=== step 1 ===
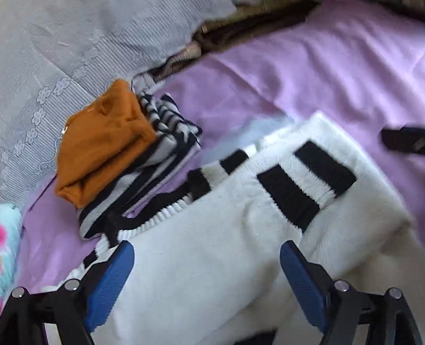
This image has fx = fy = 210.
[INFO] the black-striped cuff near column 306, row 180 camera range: 15.4 centimetres.
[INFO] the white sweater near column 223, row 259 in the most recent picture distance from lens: 14.0 centimetres.
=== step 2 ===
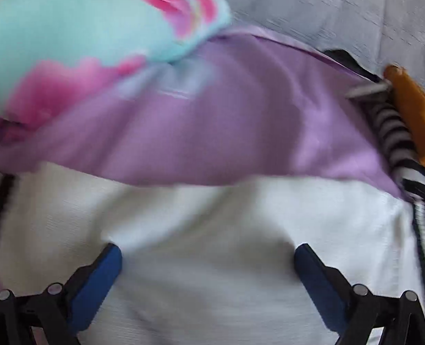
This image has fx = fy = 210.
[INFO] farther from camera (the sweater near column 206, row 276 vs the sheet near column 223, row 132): The sheet.
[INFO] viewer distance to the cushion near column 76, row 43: 11.5 centimetres.
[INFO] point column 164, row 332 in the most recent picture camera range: 7.6 centimetres.
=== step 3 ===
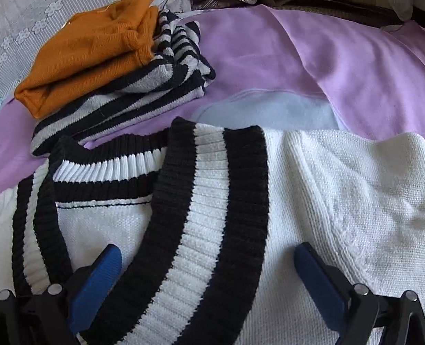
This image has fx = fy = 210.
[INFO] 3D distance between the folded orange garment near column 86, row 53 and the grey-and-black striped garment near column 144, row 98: 7.2 centimetres.
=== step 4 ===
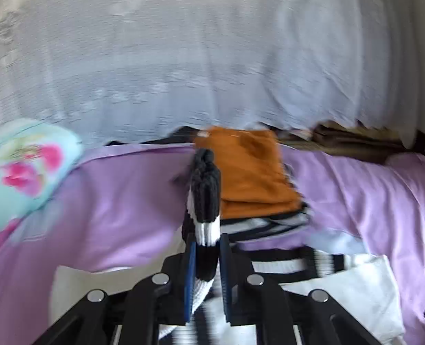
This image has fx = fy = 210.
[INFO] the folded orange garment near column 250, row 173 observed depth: 32.1 centimetres.
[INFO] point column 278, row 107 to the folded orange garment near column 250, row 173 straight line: 34.6 centimetres.
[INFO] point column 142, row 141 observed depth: 62.2 centimetres.
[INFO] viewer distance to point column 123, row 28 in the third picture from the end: 14.7 centimetres.
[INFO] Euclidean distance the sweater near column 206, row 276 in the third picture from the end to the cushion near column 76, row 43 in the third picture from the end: 18.4 centimetres.
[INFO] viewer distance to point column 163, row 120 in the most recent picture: 60.2 centimetres.
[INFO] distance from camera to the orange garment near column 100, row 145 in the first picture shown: 22.5 centimetres.
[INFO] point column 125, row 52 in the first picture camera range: 44.4 centimetres.
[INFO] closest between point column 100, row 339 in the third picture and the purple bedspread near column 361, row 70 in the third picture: Point column 100, row 339 in the third picture.
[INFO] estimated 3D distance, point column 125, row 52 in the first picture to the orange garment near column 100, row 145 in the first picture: 36.5 centimetres.
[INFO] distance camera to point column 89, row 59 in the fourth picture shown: 47.4 centimetres.
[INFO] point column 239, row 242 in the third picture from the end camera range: 10.7 centimetres.
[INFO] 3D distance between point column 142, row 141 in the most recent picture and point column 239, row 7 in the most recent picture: 49.6 centimetres.
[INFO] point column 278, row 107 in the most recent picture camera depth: 57.6 centimetres.
